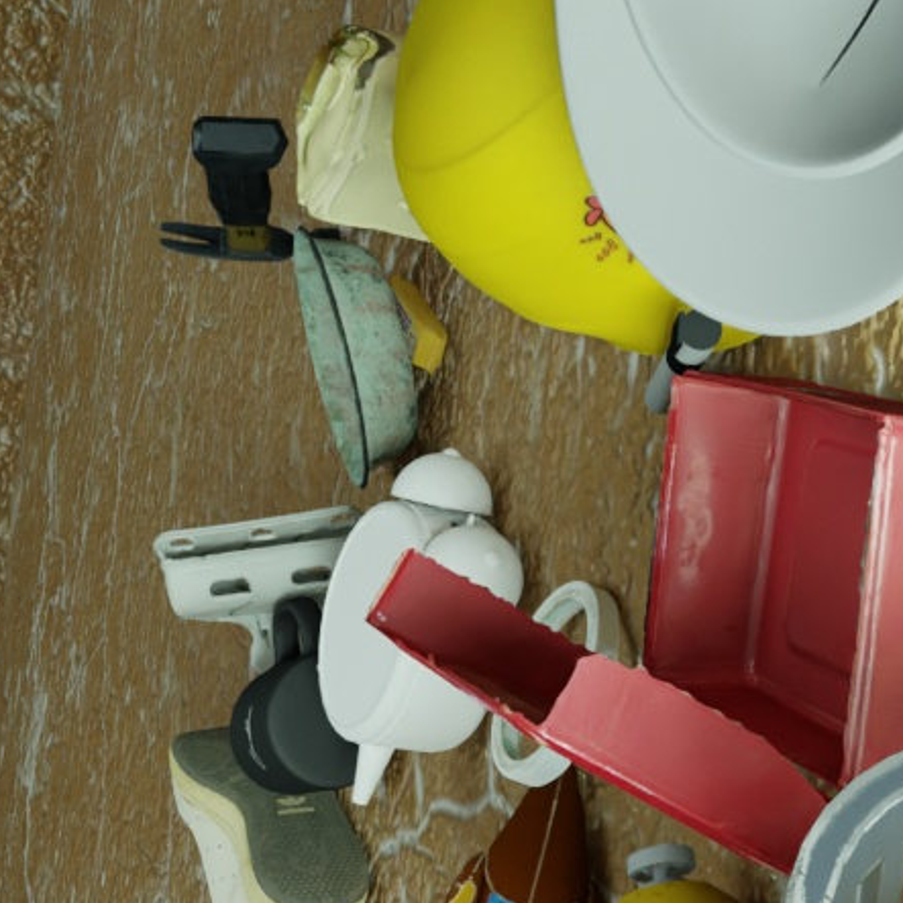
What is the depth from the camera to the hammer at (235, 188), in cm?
111.9
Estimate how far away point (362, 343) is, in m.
1.079
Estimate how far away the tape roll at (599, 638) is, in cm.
83.8
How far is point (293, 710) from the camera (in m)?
1.061
